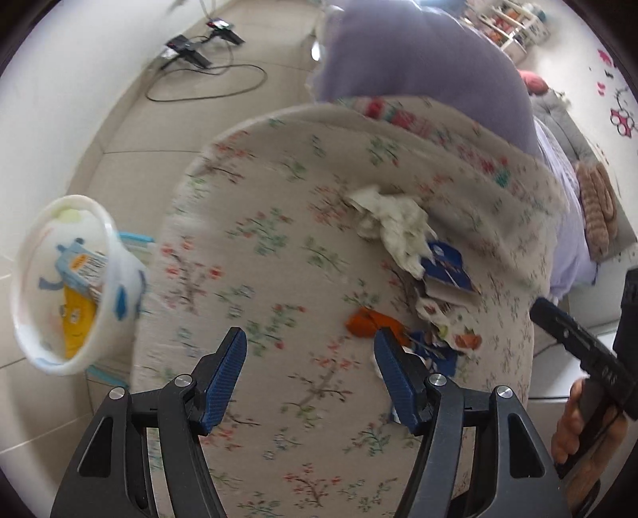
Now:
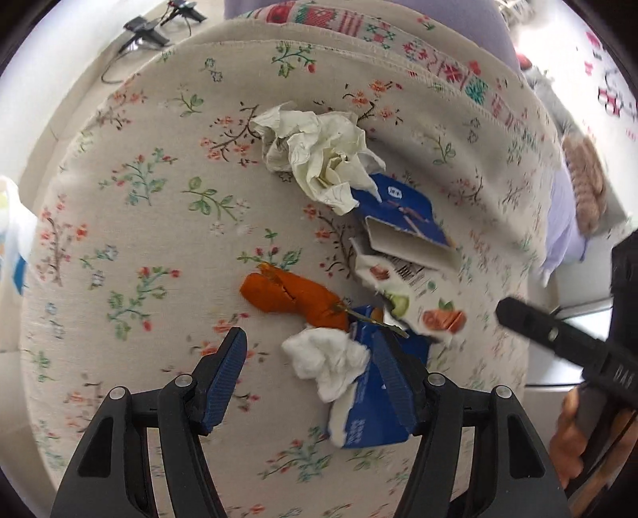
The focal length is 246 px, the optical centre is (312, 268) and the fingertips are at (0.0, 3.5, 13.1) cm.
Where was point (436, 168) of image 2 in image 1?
[467, 233]
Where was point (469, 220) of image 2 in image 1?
[487, 266]
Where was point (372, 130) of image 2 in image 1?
[428, 208]
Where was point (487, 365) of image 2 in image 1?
[497, 377]
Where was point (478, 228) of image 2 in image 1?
[494, 270]
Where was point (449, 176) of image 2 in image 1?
[476, 238]
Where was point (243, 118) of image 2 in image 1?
[336, 189]
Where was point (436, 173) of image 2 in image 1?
[467, 235]
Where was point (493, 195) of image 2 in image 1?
[507, 249]
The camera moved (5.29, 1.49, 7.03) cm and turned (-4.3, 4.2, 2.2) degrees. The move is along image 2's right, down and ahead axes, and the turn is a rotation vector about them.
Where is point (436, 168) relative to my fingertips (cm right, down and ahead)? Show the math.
Same point in image 1: (467, 233)
Lens distortion: too large to triangulate
Depth ≈ 15.0 cm
Right of the camera ≈ 8.9 cm
Down from the camera ≈ -7.2 cm
From the fingertips = (right, down, depth) − fingertips = (8.9, -7.2, 15.0) − (0.0, 3.5, 13.1) = (8.9, -10.7, 1.9) cm
Between the fingers? no
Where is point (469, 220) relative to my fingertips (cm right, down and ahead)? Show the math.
Same point in image 1: (487, 266)
Lens distortion: too large to triangulate
Depth ≈ 19.7 cm
Right of the camera ≈ 15.0 cm
Down from the camera ≈ -4.6 cm
From the fingertips = (right, down, depth) − fingertips = (15.0, -4.6, 19.7) − (0.0, 3.5, 13.1) = (15.0, -8.1, 6.6) cm
Between the fingers? no
